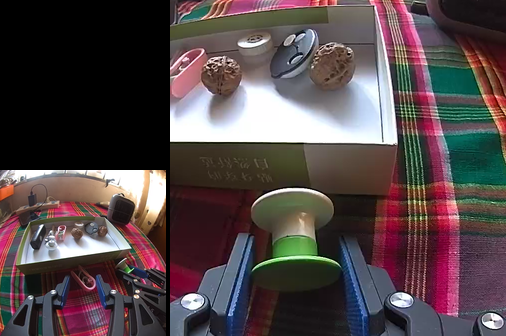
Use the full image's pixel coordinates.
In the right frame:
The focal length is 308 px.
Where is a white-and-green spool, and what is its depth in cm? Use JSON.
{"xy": [295, 230], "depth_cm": 11.1}
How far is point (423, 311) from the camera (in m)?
0.072
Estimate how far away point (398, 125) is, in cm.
17.1
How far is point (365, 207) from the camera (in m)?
0.140
